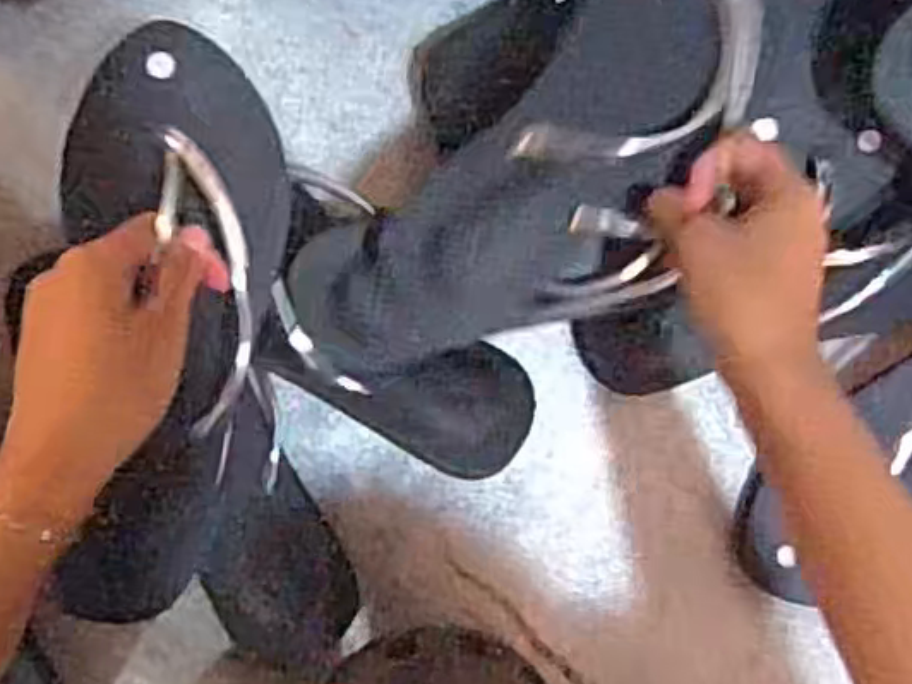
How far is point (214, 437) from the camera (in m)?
0.449
